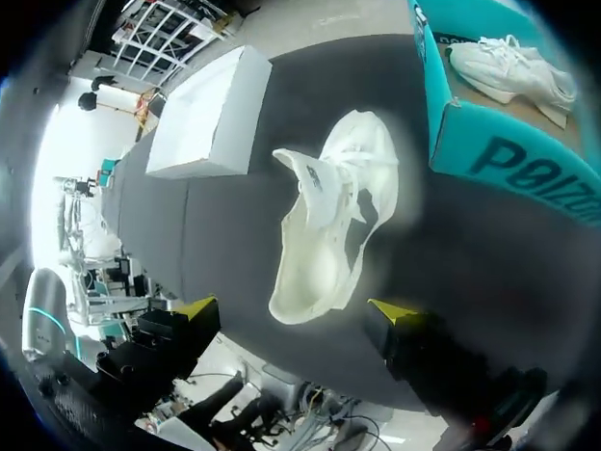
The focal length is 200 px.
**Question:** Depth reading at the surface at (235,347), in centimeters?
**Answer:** 148.6 cm

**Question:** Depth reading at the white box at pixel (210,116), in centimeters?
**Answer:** 47.1 cm

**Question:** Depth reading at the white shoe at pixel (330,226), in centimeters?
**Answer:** 19.2 cm

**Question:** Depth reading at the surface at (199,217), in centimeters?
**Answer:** 46.9 cm

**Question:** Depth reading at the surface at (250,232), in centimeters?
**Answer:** 38.0 cm

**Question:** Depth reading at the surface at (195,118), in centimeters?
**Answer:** 51.6 cm

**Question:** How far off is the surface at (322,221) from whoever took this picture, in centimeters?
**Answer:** 17.3 cm

